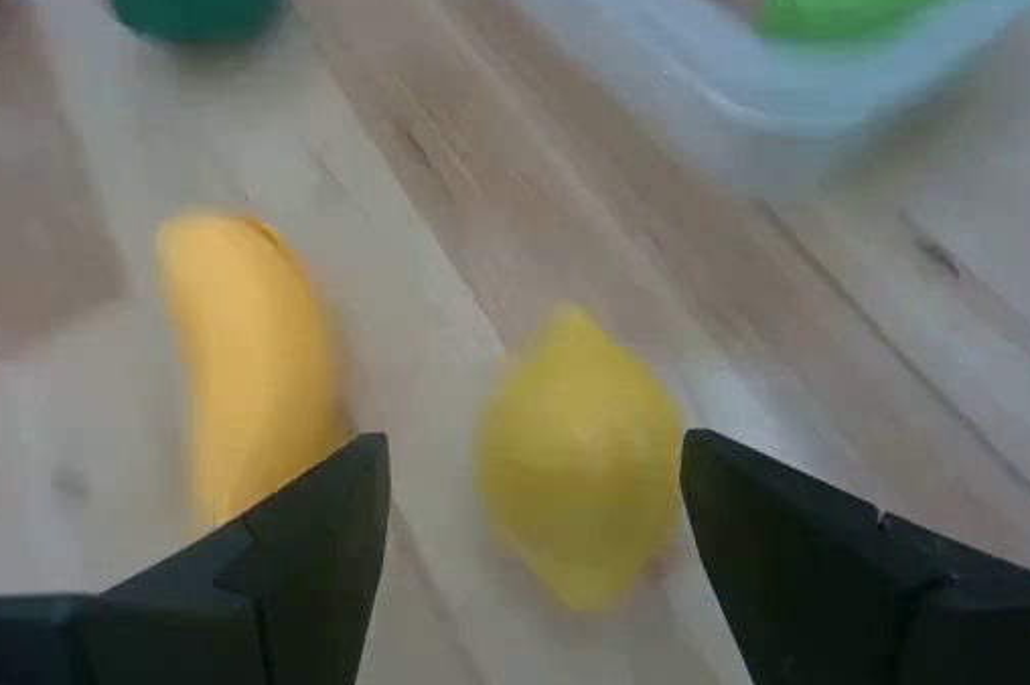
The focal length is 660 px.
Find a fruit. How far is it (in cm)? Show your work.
Position in the image: (578, 442)
Endpoints: (496, 391), (669, 539)
Size in pixels = √((669 − 496)² + (539 − 391)²) = 228 px
Actual size ≈ 4.4 cm
Depth = focal length × actual size ÷ size in pixels = 660 × 4.4 ÷ 228 = 12.7 cm
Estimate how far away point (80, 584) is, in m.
0.169
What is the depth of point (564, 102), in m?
0.199
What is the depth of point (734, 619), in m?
0.088
